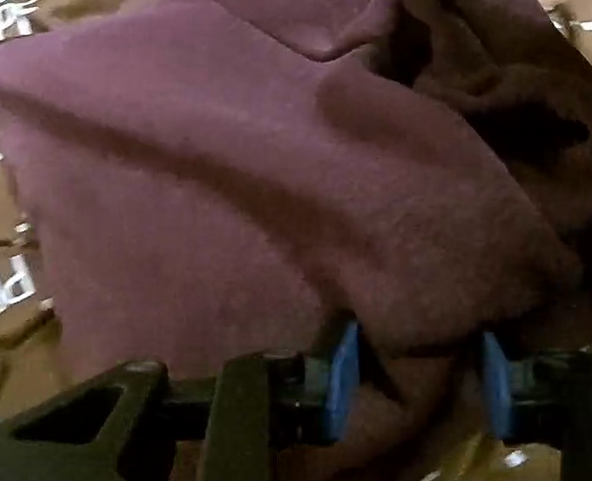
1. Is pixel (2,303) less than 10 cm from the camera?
no
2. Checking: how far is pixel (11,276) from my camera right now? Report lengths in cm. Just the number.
28.3
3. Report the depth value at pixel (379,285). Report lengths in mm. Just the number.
148
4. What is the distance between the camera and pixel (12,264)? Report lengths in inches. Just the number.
11.2
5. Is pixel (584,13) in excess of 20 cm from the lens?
yes
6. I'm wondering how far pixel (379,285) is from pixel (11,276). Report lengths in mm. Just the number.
208
